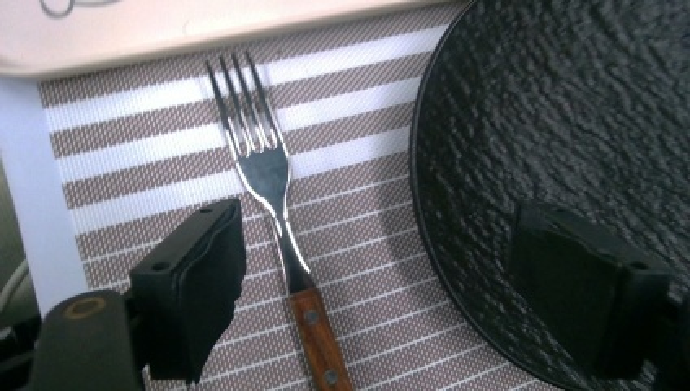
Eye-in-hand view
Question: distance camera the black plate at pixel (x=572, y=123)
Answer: 6.9 inches

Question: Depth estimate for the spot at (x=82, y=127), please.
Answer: 6.0 inches

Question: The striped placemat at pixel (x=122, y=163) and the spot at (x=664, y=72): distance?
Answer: 10.5 inches

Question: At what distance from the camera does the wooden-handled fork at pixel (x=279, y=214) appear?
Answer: 6.3 inches

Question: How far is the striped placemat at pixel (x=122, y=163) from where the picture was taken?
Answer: 6.0 inches

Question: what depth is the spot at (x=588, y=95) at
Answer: 7.0 inches

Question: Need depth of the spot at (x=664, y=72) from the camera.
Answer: 7.1 inches

